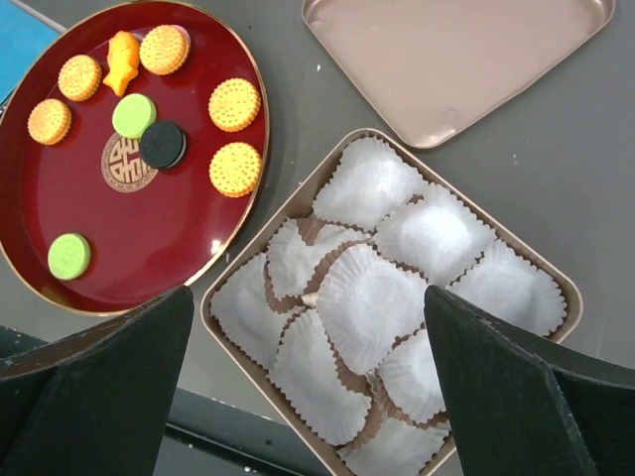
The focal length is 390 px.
<question>If the gripper was sweeping rightward in the camera view to line up with the gold emblem and stopped now, which describes its error, stopped short or overshot?</question>
<answer>Overshot.</answer>
<question>Suppose the gold emblem were carried across to the other side of the gripper. Would the gripper then be to the right of it, as the camera sees it?</question>
<answer>No.</answer>
